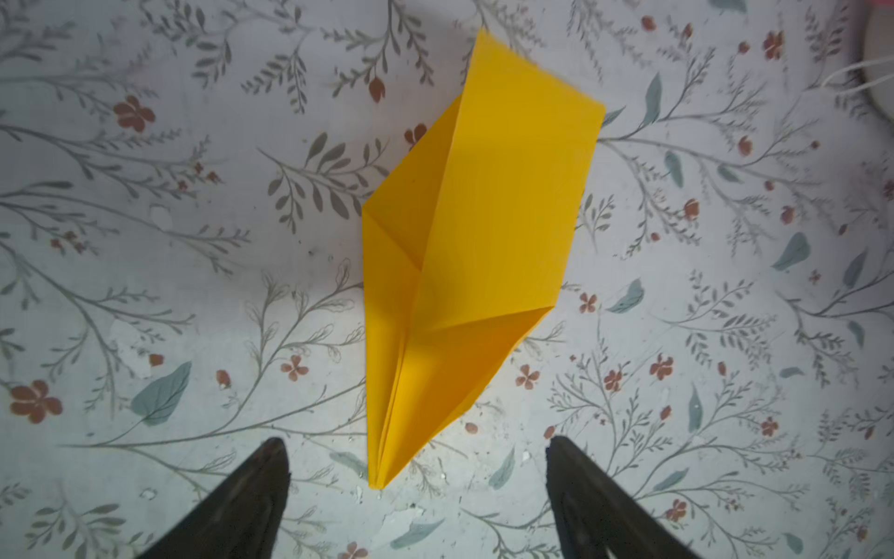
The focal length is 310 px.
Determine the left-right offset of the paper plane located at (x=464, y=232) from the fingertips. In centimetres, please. Around 1.8 centimetres to the right.
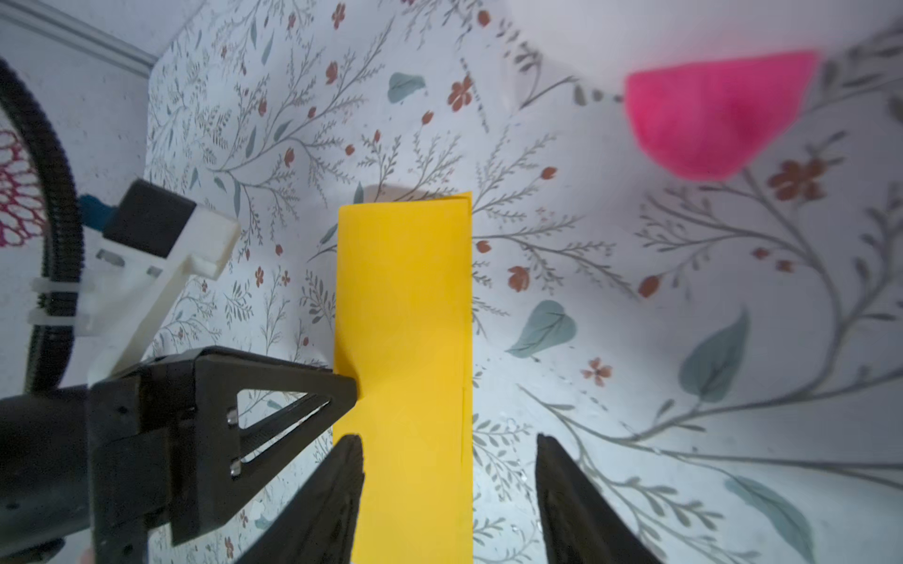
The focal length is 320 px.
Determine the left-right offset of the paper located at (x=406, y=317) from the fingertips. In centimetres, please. Around 2.3 centimetres to the left.
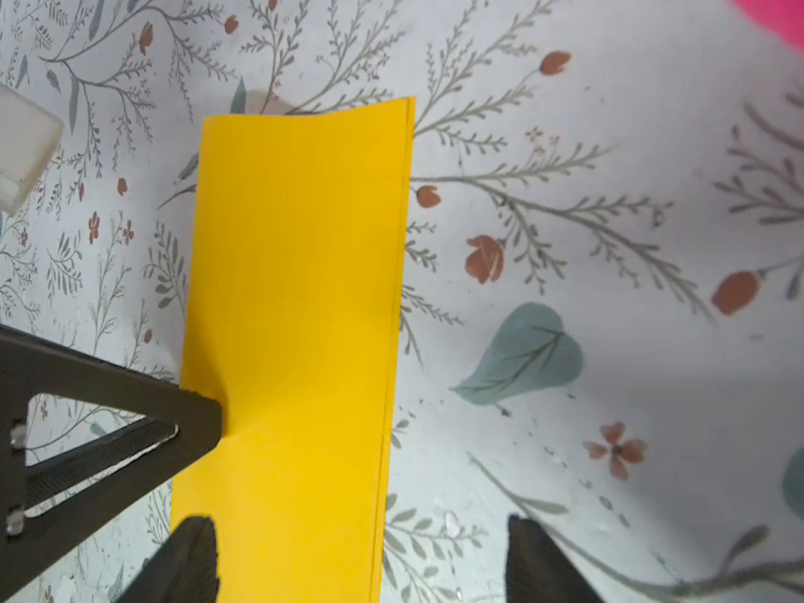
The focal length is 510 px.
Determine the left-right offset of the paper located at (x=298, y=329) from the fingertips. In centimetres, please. Around 1.9 centimetres to the left.
